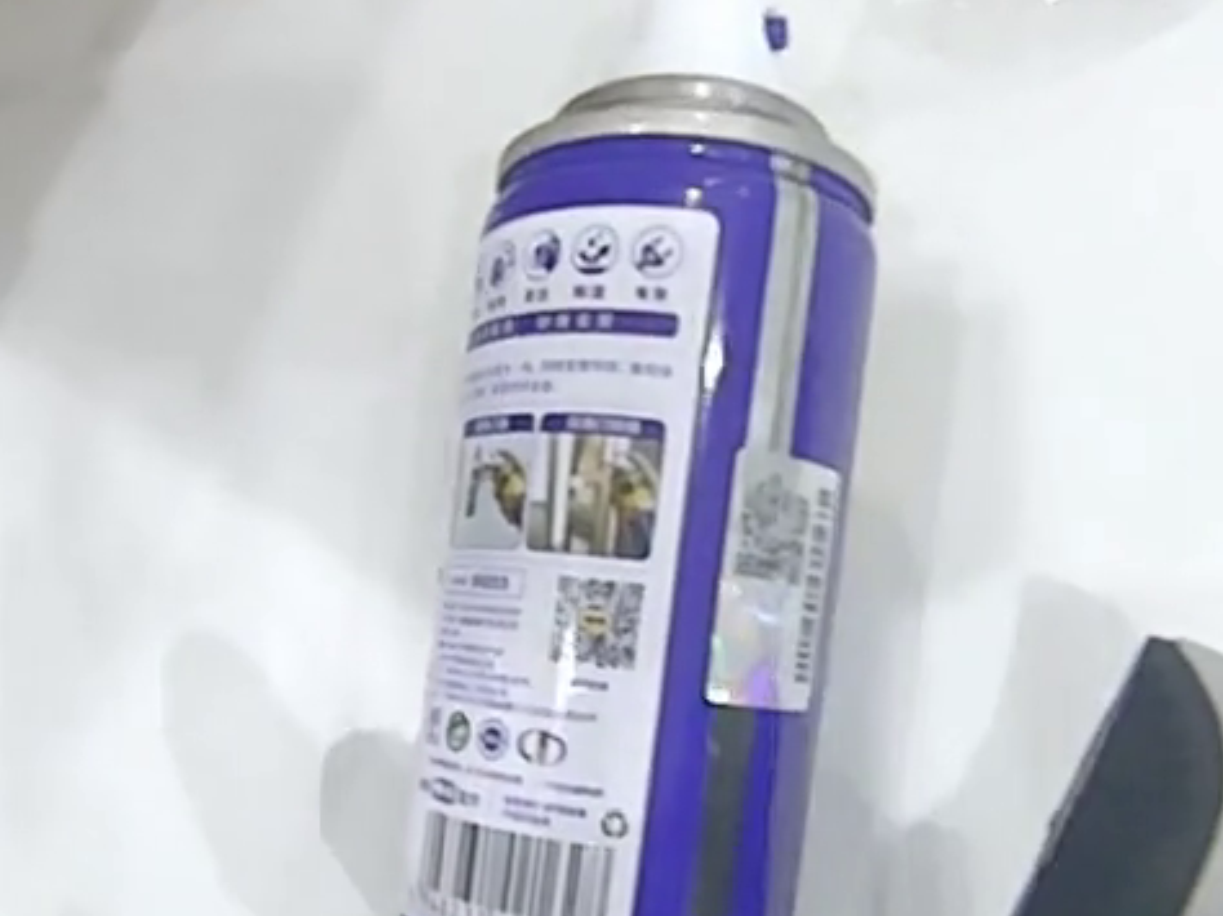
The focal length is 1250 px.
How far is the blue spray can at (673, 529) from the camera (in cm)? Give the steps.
True size: about 4.4 cm
Endpoints: (453, 502), (843, 550)
Size in pixels = sqrt((843 - 453)^2 + (550 - 502)^2) = 393 px
Distance from the camera = focal length * true size / size in pixels = 1250 * 4.4 / 393 = 14.0 cm
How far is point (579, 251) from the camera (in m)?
0.131
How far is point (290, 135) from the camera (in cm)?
18.5
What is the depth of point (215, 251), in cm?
18.8
